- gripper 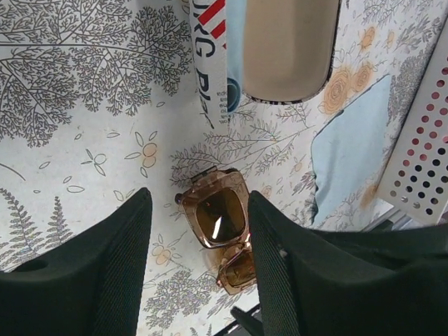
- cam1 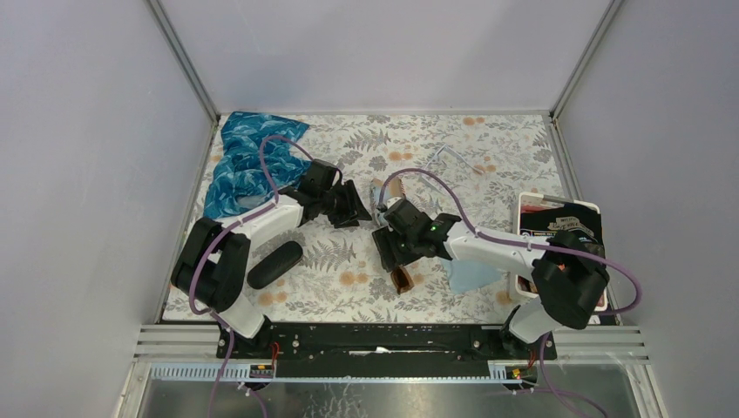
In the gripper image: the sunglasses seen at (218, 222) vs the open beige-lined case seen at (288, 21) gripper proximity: the sunglasses
